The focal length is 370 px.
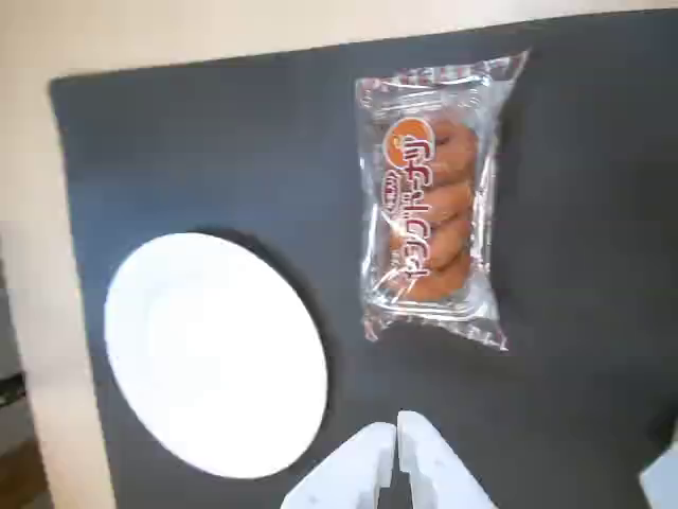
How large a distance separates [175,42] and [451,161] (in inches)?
8.35

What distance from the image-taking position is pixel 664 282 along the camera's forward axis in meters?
0.194

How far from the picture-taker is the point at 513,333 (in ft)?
0.743

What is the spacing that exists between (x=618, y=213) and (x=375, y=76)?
152 millimetres

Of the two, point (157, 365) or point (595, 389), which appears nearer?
point (595, 389)

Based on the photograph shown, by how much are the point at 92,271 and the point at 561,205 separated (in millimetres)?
385

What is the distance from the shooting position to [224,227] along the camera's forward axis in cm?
28.1

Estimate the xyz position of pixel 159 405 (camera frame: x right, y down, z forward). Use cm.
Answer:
(-14.4, 12.2, 35.5)

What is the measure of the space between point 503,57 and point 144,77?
9.66 inches

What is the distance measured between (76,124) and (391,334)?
318mm

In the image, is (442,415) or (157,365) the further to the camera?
(157,365)

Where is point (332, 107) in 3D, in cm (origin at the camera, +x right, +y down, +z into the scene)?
(1.4, -10.8, 23.3)

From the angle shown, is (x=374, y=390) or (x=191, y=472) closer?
(x=374, y=390)

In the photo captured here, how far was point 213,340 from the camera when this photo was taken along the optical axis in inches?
12.30

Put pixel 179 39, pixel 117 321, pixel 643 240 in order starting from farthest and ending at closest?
pixel 117 321 > pixel 179 39 > pixel 643 240

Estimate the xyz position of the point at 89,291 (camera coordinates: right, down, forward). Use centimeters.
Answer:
(-22.1, 1.3, 37.0)

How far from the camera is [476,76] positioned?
0.194 m

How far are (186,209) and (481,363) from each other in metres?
0.241

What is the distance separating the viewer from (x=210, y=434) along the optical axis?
13.26 inches

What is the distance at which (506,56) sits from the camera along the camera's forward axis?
193 millimetres

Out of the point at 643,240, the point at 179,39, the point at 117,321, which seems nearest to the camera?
the point at 643,240

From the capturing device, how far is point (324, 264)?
0.258m

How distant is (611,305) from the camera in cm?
20.6
